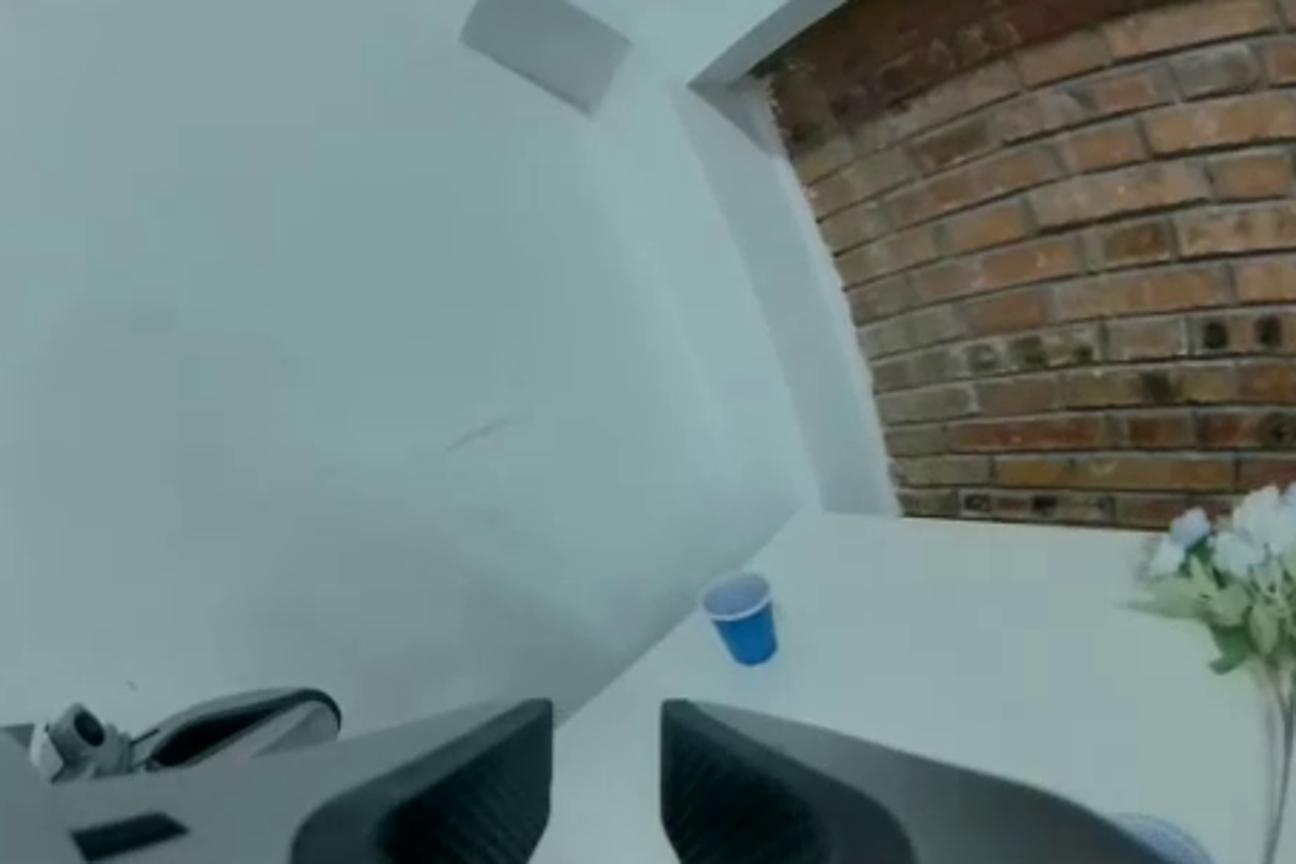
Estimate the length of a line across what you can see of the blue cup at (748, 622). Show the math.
Actual span ≈ 8.9 cm
Endpoints: (727, 579), (767, 659)
Span in pixels = √((767 − 727)² + (659 − 579)²) = 89 px
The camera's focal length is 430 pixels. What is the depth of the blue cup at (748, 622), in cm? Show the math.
Distance = focal length × actual span ÷ span in pixels = 430 × 8.9 ÷ 89 = 43.0 cm
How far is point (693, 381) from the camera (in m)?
0.670
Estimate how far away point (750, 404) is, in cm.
62.8
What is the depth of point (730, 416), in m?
0.667
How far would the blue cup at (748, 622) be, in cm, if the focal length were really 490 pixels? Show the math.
Distance = focal length × actual span ÷ span in pixels = 490 × 8.9 ÷ 89 = 49.0 cm
